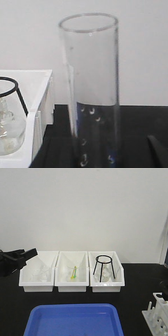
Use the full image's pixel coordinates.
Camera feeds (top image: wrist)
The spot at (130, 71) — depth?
632 mm
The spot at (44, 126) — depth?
544 mm
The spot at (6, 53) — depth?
635 mm
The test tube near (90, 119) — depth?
98 mm
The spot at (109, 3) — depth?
575 mm
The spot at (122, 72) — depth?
637 mm
